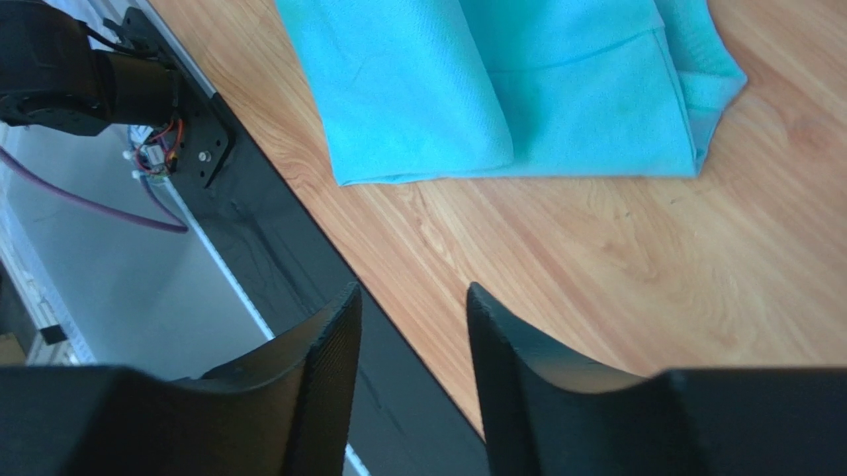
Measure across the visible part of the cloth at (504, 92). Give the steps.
True size ≈ 26.0 cm
Opposite edges: (312, 92), (738, 92)
Size in the image = 738 - 312 = 426 px
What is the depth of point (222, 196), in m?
0.413
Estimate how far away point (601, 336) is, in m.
0.260
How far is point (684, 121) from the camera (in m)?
0.204
